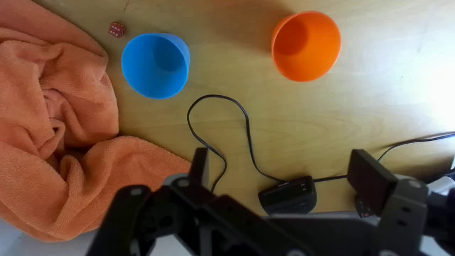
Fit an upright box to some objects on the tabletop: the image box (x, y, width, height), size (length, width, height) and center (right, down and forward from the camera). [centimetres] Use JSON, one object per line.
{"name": "red die", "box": [109, 22, 16, 15], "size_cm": [1.8, 1.6, 1.5], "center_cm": [-14.7, -13.4, 35.5]}
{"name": "orange cup", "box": [271, 11, 70, 71], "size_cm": [7.5, 6.3, 7.6], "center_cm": [9.4, -10.7, 33.0]}
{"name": "blue cup", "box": [121, 33, 69, 66], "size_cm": [7.7, 7.4, 8.0], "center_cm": [-8.5, -9.0, 34.0]}

